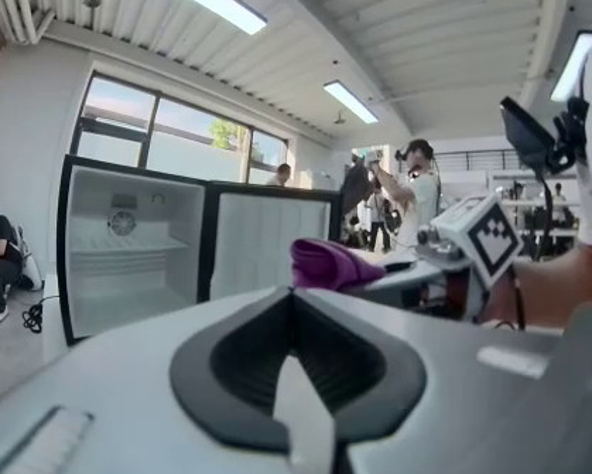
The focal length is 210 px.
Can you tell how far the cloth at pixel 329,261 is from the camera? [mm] 206 mm
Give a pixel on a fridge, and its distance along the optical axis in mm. 122,249, 435 mm
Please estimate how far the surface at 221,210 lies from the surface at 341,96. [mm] 2156 mm
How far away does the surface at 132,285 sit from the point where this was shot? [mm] 609 mm
